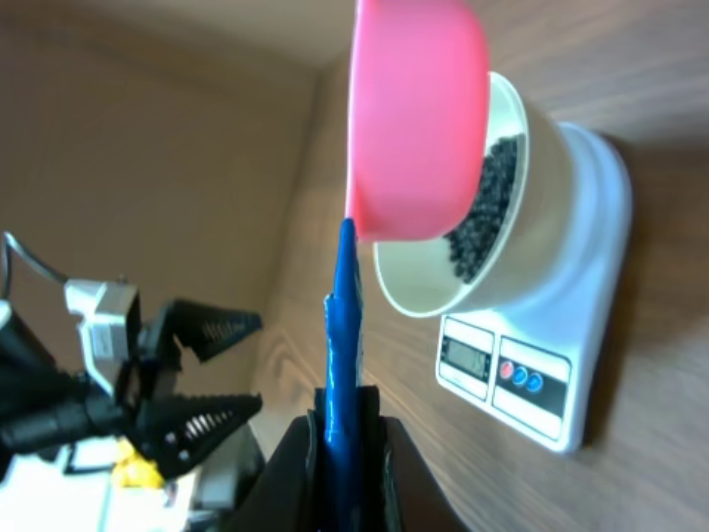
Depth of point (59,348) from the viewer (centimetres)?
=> about 96.2 centimetres
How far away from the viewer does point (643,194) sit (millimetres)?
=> about 298 millimetres
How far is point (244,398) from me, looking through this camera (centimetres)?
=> about 33.7 centimetres
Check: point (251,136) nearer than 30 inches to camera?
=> nope
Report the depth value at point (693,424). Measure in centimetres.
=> about 24.9 centimetres
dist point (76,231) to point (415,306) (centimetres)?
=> about 84.6 centimetres
